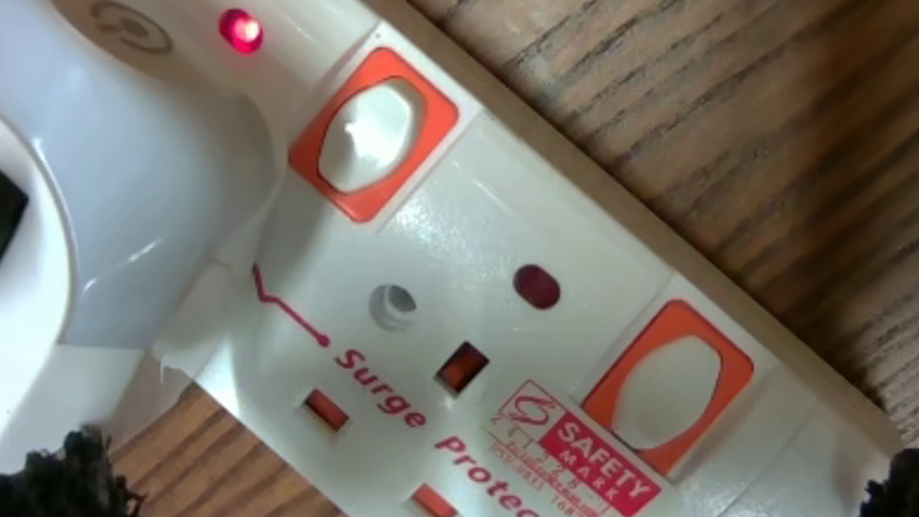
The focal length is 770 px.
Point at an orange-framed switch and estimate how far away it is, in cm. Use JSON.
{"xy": [679, 374], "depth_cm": 10.6}
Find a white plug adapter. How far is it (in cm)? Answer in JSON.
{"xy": [34, 79], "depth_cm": 7.8}
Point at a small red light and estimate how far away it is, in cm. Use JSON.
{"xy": [244, 31], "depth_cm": 10.7}
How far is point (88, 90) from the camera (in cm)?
7.9
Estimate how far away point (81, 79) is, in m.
0.079
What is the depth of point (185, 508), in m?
0.166
